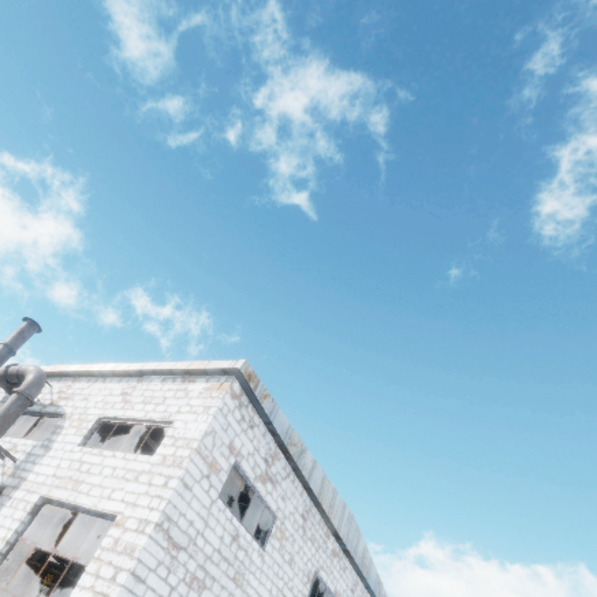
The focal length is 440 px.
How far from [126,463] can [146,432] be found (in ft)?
14.3

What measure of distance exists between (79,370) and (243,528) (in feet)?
24.3

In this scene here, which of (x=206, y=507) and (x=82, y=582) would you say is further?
(x=206, y=507)

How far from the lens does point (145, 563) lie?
302 inches

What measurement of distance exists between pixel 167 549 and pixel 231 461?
8.89 ft

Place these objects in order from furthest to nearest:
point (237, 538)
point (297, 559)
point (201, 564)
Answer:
point (297, 559)
point (237, 538)
point (201, 564)

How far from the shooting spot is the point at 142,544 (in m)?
7.71

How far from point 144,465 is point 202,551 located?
2372mm

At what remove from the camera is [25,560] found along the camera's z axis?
97.1 feet

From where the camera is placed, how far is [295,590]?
41.6 ft

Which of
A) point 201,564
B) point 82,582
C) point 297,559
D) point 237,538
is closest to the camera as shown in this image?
point 82,582

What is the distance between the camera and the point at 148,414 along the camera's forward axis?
35.8ft

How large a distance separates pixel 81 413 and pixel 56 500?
299 cm

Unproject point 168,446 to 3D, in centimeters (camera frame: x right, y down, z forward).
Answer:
(-307, 352, 970)

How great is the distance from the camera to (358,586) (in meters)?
17.3

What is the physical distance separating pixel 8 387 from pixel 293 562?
11234 mm

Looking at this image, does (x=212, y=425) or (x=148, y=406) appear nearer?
(x=212, y=425)

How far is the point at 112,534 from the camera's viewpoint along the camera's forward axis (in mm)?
8112

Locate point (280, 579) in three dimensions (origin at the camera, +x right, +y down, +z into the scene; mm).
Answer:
(-519, 8300, 11975)

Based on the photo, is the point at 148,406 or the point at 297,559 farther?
the point at 297,559

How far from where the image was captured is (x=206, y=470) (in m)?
9.61

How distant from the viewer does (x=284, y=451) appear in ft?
41.5

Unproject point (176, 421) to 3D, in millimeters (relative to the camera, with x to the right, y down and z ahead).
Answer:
(-3038, 3097, 10307)
